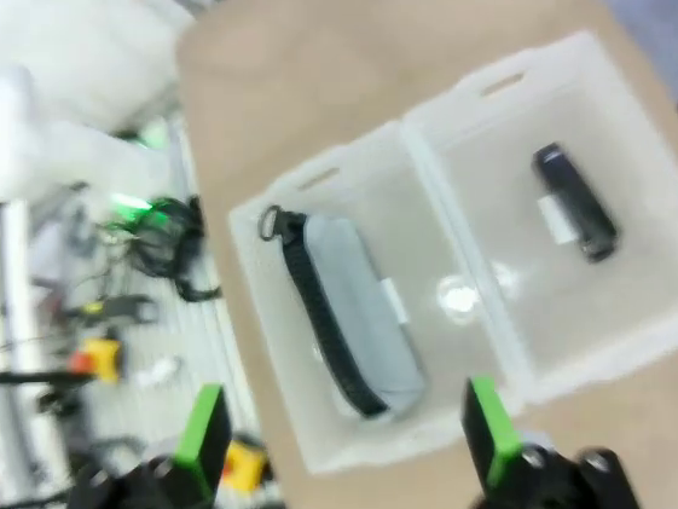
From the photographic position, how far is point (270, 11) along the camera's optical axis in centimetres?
59.8

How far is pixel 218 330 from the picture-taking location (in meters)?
0.708

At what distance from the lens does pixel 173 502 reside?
0.304 feet

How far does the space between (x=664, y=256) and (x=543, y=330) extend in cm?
14.7

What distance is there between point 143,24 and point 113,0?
18.9 cm

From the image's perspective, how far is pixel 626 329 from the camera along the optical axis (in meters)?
0.353

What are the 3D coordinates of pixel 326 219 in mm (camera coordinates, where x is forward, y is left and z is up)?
(434, 12, 35)

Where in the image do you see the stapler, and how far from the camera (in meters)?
(575, 202), 0.351 meters

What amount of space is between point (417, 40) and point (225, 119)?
0.289 metres

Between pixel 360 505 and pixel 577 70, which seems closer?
pixel 577 70

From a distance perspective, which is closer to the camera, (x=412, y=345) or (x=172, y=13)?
(x=412, y=345)

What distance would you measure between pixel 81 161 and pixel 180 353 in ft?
1.234

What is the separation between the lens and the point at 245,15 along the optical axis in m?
0.620

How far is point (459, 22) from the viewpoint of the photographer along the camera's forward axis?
473 millimetres

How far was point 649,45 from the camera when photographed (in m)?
1.106

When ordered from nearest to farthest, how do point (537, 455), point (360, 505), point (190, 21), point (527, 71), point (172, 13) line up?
1. point (537, 455)
2. point (527, 71)
3. point (360, 505)
4. point (172, 13)
5. point (190, 21)

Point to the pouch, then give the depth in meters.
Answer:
(358, 317), 0.437 meters

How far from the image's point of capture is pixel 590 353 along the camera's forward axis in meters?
0.360

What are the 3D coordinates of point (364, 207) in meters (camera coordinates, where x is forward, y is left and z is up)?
(0.486, -0.028, 0.053)
